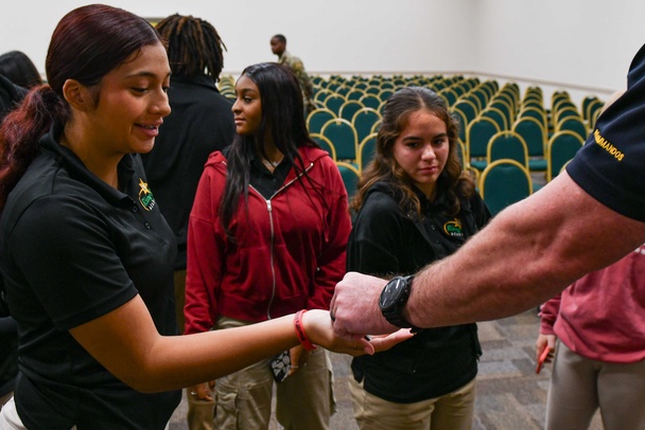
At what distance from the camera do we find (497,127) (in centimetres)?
731

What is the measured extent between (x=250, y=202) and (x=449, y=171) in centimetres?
67

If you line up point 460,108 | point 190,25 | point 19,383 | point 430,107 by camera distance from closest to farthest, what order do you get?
point 19,383, point 430,107, point 190,25, point 460,108

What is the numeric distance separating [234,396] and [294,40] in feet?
47.4

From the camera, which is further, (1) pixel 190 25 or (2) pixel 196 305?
(1) pixel 190 25

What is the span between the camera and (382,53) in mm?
16088

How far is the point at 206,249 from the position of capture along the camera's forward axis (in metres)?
2.24

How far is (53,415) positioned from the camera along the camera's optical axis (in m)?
1.31

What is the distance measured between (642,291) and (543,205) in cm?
143

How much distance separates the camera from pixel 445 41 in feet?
53.6

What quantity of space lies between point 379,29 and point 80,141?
15411mm

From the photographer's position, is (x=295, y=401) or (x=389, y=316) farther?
(x=295, y=401)

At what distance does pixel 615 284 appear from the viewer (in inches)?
82.8

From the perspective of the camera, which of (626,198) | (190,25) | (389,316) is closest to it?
(626,198)

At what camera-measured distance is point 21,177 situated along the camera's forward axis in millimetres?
1344

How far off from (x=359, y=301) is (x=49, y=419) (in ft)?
2.13

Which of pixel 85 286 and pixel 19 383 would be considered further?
pixel 19 383

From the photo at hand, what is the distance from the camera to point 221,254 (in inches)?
88.9

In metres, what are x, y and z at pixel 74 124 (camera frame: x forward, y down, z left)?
(1.35, -0.18, 0.50)

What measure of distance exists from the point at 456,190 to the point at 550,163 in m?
4.22

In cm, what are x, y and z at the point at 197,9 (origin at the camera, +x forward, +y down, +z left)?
(1554, -489, 294)

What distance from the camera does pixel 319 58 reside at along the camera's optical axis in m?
16.0

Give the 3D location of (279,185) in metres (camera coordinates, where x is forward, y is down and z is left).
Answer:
(2.26, -0.10, 0.15)
